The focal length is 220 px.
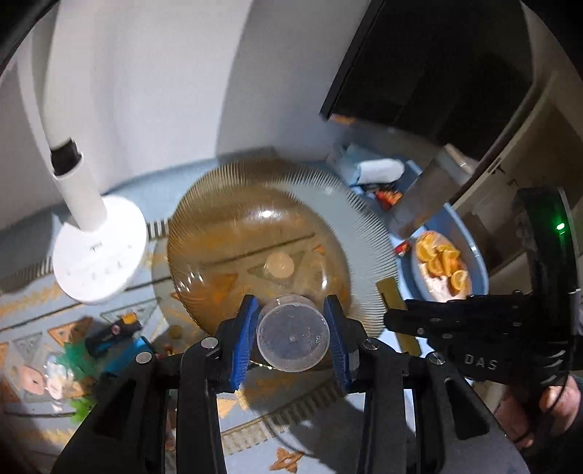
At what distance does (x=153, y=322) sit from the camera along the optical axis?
8.21 inches

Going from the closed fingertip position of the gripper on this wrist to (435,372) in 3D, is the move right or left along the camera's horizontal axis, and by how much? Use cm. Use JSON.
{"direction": "right", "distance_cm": 5.0}

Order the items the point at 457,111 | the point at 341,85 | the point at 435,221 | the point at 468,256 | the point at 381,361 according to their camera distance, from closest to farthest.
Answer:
the point at 381,361
the point at 341,85
the point at 457,111
the point at 468,256
the point at 435,221

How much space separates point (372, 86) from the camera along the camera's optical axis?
209mm

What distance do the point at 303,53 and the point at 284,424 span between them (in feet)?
1.541

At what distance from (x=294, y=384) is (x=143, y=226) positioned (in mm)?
267

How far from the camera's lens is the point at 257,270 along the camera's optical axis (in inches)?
11.14

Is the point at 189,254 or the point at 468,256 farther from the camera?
the point at 468,256

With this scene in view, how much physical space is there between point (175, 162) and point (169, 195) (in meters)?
0.054

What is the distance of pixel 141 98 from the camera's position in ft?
0.612

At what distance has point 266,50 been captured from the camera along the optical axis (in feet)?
0.689

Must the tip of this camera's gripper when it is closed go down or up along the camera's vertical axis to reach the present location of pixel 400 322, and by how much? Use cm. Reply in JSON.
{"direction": "down", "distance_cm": 2.5}

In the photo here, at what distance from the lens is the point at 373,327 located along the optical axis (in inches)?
8.79

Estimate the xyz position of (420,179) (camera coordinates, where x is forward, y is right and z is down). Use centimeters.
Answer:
(33.0, 22.8, -11.1)

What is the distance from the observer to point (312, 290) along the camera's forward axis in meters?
0.292

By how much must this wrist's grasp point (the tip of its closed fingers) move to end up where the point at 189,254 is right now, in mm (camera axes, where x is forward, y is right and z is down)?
(98, -109, -23)

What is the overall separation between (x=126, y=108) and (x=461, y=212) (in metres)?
2.074

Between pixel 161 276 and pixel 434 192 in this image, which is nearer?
pixel 161 276

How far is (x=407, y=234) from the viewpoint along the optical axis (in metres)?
0.397

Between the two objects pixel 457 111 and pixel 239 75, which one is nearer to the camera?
pixel 239 75

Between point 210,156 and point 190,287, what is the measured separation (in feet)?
0.735

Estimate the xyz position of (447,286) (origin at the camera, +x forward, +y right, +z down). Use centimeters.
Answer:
(37.2, 32.5, 8.9)

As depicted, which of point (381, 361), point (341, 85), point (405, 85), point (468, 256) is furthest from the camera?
point (468, 256)

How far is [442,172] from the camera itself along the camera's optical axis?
0.284 meters

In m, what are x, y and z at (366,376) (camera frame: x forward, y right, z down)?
(0.065, 0.027, 0.046)

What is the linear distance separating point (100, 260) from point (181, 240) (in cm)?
12.2

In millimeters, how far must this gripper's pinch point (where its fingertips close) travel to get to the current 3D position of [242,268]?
158
